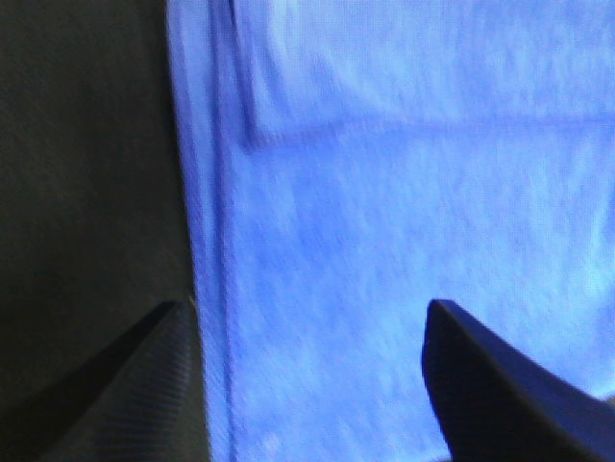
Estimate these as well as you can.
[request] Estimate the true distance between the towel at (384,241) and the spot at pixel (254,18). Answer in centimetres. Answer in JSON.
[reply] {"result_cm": 10.3}
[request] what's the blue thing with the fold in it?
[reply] it looks like a piece of cloth, maybe a towel.
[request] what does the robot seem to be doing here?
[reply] it looks like it's handling or folding a piece of fabric.
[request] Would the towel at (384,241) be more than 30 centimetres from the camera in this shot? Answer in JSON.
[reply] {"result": false}
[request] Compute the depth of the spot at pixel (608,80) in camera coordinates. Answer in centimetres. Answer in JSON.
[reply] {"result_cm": 26.0}
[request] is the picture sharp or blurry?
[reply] blurry
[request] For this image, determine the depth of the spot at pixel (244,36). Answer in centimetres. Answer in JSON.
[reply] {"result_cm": 17.5}
